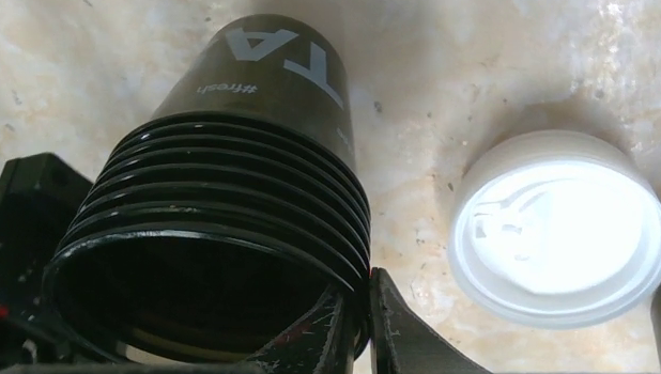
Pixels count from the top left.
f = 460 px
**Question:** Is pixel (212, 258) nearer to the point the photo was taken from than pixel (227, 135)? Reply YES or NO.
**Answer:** NO

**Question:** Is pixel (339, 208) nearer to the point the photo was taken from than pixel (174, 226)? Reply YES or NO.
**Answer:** NO

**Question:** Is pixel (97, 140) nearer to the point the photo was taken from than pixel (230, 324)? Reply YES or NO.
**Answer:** NO

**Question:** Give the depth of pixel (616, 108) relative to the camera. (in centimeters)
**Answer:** 19.6 centimetres

